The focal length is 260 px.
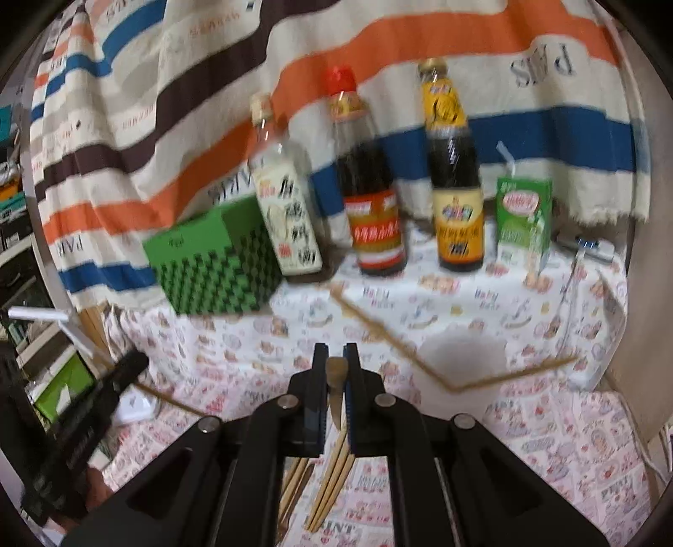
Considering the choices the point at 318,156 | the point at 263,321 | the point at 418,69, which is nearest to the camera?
the point at 418,69

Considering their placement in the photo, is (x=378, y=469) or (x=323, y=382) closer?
(x=323, y=382)

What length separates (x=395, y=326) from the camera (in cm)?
31.1

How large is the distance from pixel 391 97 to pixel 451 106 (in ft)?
0.234

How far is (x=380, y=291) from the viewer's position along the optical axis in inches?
11.53

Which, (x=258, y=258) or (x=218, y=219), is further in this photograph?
(x=258, y=258)

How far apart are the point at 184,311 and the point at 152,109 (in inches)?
14.55

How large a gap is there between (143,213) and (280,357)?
0.350 m

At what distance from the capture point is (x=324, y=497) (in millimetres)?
206

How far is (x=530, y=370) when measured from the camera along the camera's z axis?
0.274m

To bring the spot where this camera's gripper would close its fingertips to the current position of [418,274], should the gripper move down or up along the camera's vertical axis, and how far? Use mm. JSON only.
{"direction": "up", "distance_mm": 48}

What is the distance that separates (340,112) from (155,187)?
311 millimetres

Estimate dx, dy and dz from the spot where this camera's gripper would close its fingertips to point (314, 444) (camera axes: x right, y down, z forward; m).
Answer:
(-0.007, 0.013, -0.062)

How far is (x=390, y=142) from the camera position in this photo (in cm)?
26.8

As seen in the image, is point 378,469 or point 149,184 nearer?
point 378,469

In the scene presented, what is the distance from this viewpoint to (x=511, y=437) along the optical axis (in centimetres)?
20.4

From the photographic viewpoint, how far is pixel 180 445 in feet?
0.180

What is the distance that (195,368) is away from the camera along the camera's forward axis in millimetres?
447

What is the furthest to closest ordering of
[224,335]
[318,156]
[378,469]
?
[224,335]
[318,156]
[378,469]

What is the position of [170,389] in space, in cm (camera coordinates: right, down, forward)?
(-35.3, 22.8, 43.8)

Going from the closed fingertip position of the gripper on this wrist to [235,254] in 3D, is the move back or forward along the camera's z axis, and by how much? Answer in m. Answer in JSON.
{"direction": "forward", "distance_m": 0.147}

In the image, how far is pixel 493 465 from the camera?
0.051m

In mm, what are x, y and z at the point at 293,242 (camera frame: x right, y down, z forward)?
(-51, -52, 314)

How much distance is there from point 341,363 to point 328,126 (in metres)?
0.267

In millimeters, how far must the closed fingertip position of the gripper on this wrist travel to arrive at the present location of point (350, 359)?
24

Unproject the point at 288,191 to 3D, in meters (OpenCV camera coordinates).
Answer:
(-0.054, -0.106, 0.281)

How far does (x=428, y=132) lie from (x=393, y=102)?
2.21 inches
